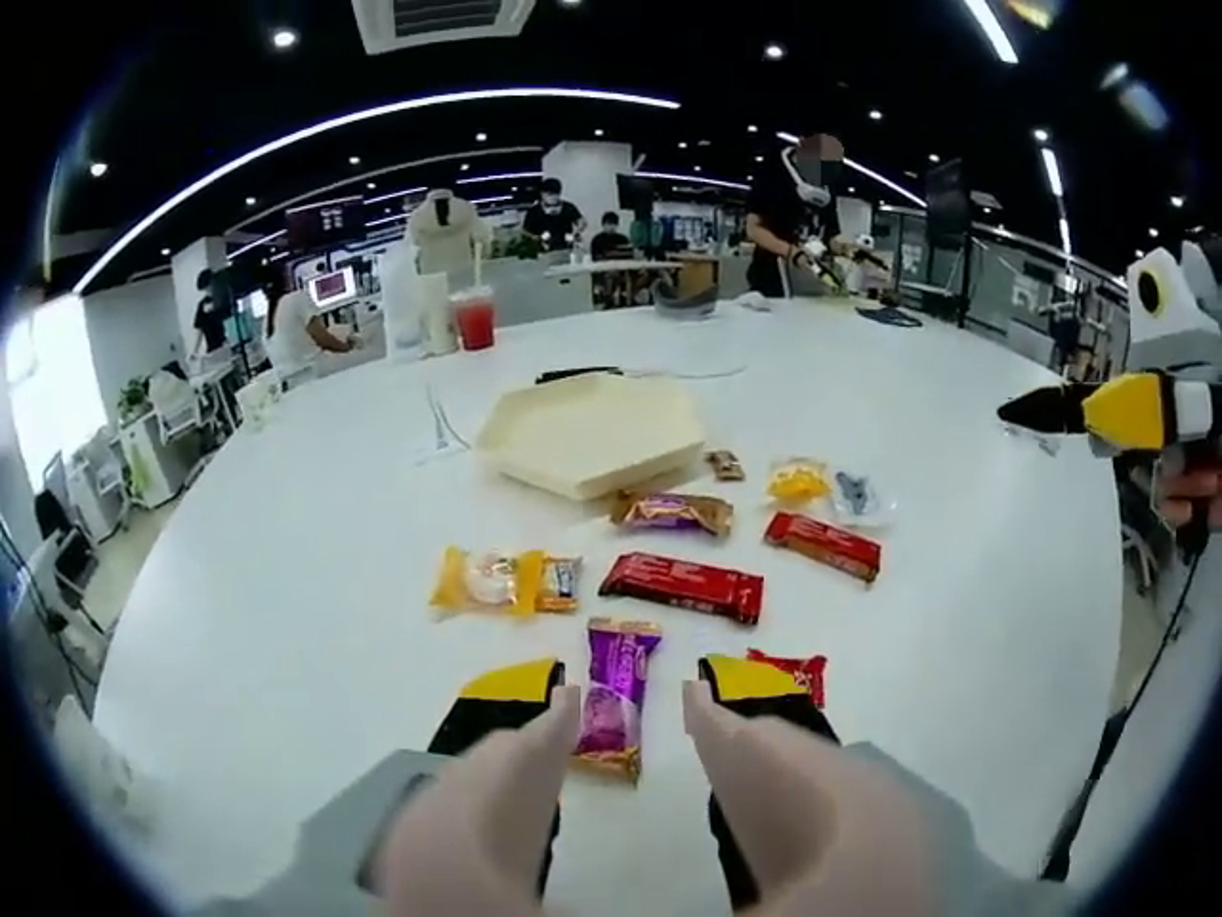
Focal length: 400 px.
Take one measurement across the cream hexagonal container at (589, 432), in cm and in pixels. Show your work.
Physical size ≈ 19.5 cm
Edges: (482, 459), (697, 413)
Size in pixels = sqrt((697 - 482)^2 + (459 - 413)^2) = 220 px
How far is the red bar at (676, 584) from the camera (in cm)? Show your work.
Physical size ≈ 9.3 cm
Edges: (609, 570), (761, 602)
Size in pixels = sqrt((761 - 609)^2 + (602 - 570)^2) = 155 px
Depth = focal length * physical size / size in pixels = 400 * 9.3 / 155 = 24.0 cm
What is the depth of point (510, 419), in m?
0.399
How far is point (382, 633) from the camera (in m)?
0.205
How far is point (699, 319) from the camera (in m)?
0.883
